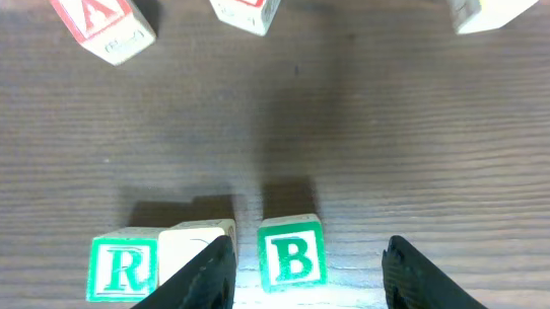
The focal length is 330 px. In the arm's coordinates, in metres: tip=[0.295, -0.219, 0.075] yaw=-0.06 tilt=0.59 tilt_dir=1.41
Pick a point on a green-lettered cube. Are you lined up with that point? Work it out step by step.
Green-lettered cube: pixel (290, 234)
Spot straight below the gripper: (295, 228)
Offset right in the image ≈ -0.003 m
Offset up in the image ≈ -0.003 m
Image right, in the arm's axes = (cos(yaw), sin(yaw)) = (cos(-0.06), sin(-0.06)) = (0.998, -0.060)
Image up, in the arm's axes = (-sin(yaw), cos(yaw)) = (0.060, 0.998)
Move = offset right × image right + offset up × image up = -0.003 × (0.998, -0.060) + (-0.003) × (0.060, 0.998) = (-0.003, -0.003) m
New position = tip + move = (0.295, -0.219) + (-0.003, -0.003) = (0.292, -0.222) m
Distance to move = √((-0.003)² + (-0.003)²) = 0.004 m
Lined up (within 0.02 m)? 0.004 < 0.02, so yes
